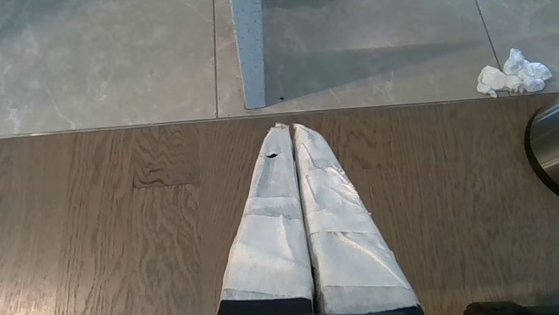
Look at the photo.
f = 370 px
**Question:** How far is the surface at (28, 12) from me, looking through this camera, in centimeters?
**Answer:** 87.2cm

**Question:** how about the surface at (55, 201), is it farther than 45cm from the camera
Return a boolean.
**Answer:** true

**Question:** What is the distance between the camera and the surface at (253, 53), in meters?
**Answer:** 0.611m

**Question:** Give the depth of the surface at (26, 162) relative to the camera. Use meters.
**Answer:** 0.733m

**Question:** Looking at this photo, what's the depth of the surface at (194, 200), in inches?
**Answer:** 28.2in

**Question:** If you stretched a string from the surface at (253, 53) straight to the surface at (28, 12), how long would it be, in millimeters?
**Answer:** 655mm

